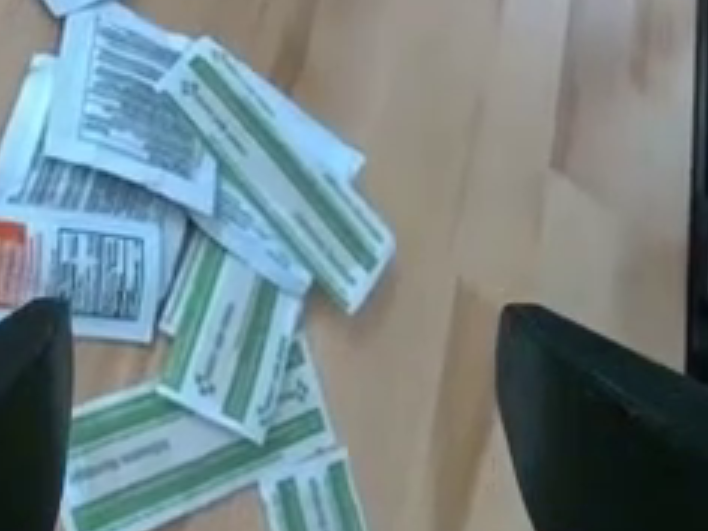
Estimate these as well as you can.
the surface at column 496, row 280 depth estimate:
36 cm
the surface at column 325, row 226 depth estimate:
30 cm
the surface at column 547, row 232 depth estimate:
39 cm
the surface at column 445, row 199 depth estimate:
35 cm
the surface at column 412, row 496 depth estimate:
31 cm
the surface at column 220, row 253 depth estimate:
27 cm
the surface at column 379, row 400 observed depth:
31 cm
